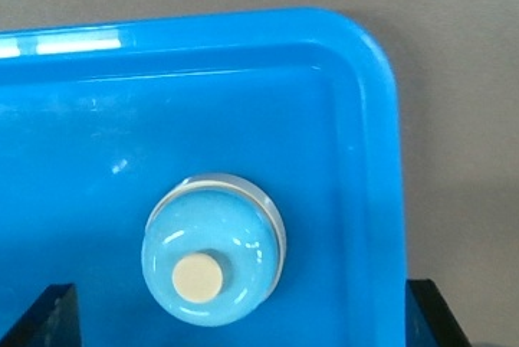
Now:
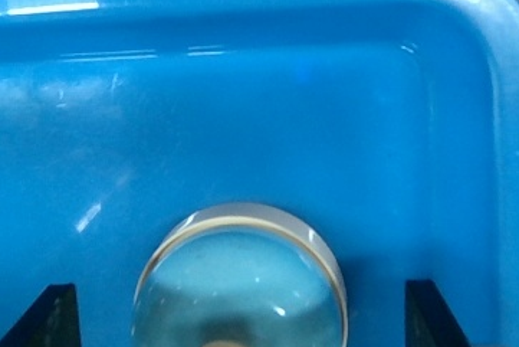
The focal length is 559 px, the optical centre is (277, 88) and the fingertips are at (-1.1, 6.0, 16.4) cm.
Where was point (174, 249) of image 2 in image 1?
[170, 201]
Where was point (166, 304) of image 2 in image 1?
[162, 235]
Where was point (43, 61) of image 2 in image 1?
[84, 80]
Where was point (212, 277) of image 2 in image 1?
[193, 219]
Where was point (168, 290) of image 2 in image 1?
[165, 227]
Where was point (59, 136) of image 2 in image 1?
[93, 129]
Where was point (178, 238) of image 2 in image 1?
[174, 194]
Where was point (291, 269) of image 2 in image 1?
[243, 214]
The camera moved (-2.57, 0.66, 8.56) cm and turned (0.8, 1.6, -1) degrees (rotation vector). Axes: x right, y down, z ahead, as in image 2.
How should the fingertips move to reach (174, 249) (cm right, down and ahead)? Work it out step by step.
Same point in image 1: (170, 201)
Lens distortion: small
Without the rotation = (170, 201) rotated by (-0.8, -1.6, 1) degrees = (151, 208)
Parallax in y = 208 - 249 = -41 px
Pixels from centre = 208 - 88 = 120 px
Depth = (focal length * move down - pixels from centre * move ahead) / parallax = (559 * 0.66 - 120 * 8.56) / (-41) = (368.94 - 1027.2) / (-41) = -658.26 / (-41) = 16.1 cm
Right of the camera = (x - centre x) * depth / focal length = (174 - 277) * 16.1 / 559 = -3.0 cm
Down from the camera = (y - centre y) * depth / focal length = (249 - 88) * 16.1 / 559 = 4.6 cm
From the fingertips = (right, down, depth) - fingertips = (-3.0, 4.6, 16.1) - (-1.1, 6.0, 16.4) = (-1.9, -1.4, -0.3) cm
Between the fingers? maybe
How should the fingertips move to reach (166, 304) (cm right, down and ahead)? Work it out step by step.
Same point in image 1: (162, 235)
Lens distortion: small
Without the rotation = (162, 235) rotated by (-0.8, -1.6, 1) degrees = (143, 242)
Parallax in y = 242 - 304 = -62 px
Pixels from centre = 242 - 88 = 154 px
Depth = (focal length * move down - pixels from centre * move ahead) / parallax = (559 * 0.66 - 154 * 8.56) / (-62) = (368.94 - 1318.24) / (-62) = -949.3 / (-62) = 15.3 cm
Right of the camera = (x - centre x) * depth / focal length = (166 - 277) * 15.3 / 559 = -3.0 cm
Down from the camera = (y - centre y) * depth / focal length = (304 - 88) * 15.3 / 559 = 5.9 cm
From the fingertips = (right, down, depth) - fingertips = (-3.0, 5.9, 15.3) - (-1.1, 6.0, 16.4) = (-1.9, -0.1, -1.1) cm
Between the fingers? maybe
